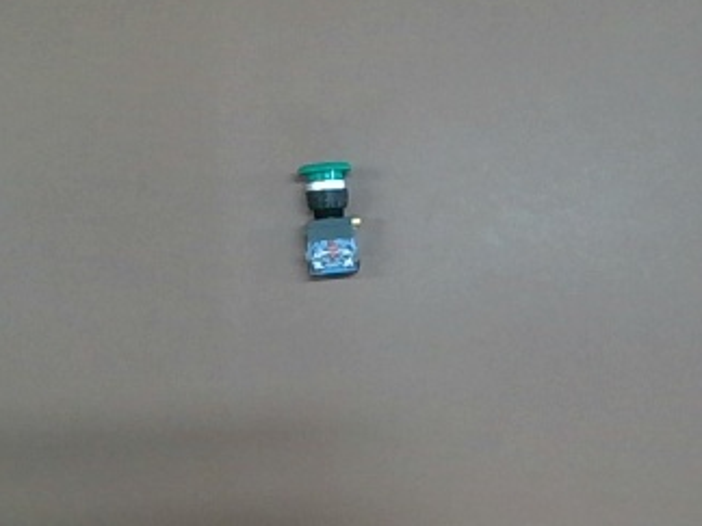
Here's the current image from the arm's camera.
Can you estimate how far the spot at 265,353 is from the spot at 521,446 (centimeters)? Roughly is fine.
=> 20 centimeters
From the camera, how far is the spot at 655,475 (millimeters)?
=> 609 millimeters
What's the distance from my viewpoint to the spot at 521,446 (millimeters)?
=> 612 millimeters
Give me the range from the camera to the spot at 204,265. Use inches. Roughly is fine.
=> 24 inches
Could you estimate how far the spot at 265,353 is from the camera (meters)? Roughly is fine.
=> 0.62 meters
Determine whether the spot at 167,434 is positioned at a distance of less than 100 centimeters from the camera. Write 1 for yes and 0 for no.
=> 1
